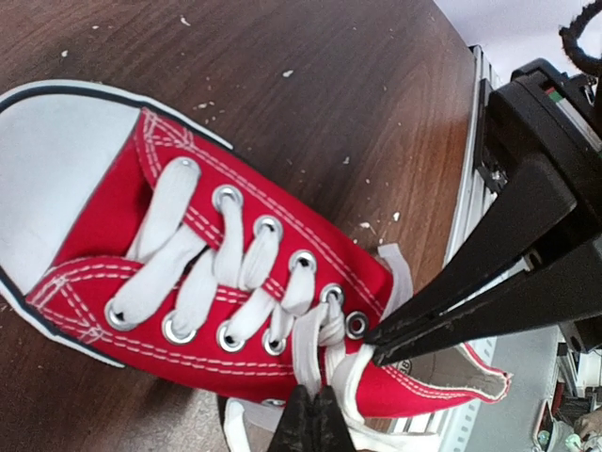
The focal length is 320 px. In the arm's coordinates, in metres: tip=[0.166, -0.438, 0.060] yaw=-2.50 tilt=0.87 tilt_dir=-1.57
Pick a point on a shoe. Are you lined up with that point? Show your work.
Shoe: pixel (155, 256)
Spot straight below the gripper: (248, 372)
Offset right in the image ≈ -0.049 m
Offset up in the image ≈ 0.043 m
Image right, in the arm's axes = (cos(yaw), sin(yaw)) = (cos(-2.50), sin(-2.50)) = (-0.801, -0.598)
Image up, in the arm's axes = (-sin(yaw), cos(yaw)) = (0.598, -0.801)
Move = offset right · image right + offset up · image up = -0.049 · (-0.801, -0.598) + 0.043 · (0.598, -0.801) = (0.065, -0.005) m
New position = tip + move = (0.166, -0.438) + (0.065, -0.005) = (0.231, -0.443) m
Length of the move = √(0.065² + (-0.005)²) = 0.065 m
Lined up (within 0.02 m)? 0.065 ≥ 0.02, so no
